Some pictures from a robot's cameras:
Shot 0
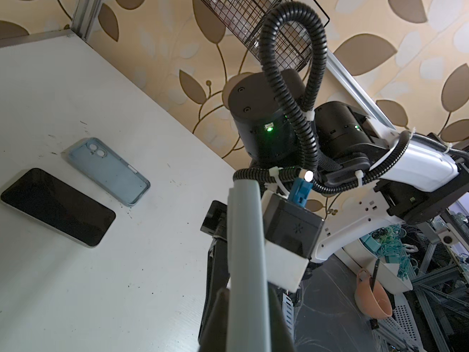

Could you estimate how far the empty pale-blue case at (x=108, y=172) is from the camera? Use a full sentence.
The camera is separated from the empty pale-blue case at (x=108, y=172) by 47.7 cm.

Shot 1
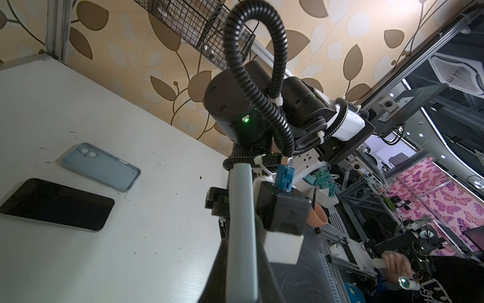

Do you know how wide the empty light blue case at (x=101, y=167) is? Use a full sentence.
Side to side, the width of the empty light blue case at (x=101, y=167) is about 7.8 cm.

